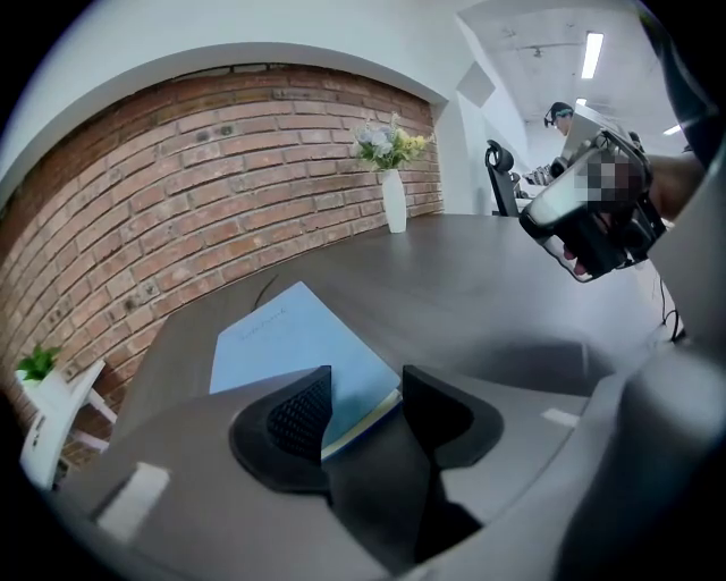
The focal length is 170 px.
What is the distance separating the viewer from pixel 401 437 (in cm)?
8.6

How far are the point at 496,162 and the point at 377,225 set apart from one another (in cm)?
76.5

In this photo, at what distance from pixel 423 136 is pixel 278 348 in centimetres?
115.7

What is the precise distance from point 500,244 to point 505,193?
694 mm

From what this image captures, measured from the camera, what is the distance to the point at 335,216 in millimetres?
589

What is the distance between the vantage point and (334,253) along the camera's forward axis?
0.476 m

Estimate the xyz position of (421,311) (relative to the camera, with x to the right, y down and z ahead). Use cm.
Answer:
(6.4, 2.7, 19.2)

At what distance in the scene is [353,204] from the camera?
62.1 centimetres

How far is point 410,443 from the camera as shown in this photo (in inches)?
3.20

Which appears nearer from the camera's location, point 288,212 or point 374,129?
point 374,129

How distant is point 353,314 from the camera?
0.211 meters

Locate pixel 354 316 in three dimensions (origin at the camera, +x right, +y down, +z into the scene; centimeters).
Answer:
(-1.4, 3.4, 20.8)

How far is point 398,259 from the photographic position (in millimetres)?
348

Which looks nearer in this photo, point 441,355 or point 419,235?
point 441,355

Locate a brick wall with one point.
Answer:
(170,193)

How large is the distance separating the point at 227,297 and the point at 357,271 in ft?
1.041

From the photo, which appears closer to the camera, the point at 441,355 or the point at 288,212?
the point at 441,355

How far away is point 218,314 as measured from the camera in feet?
0.900
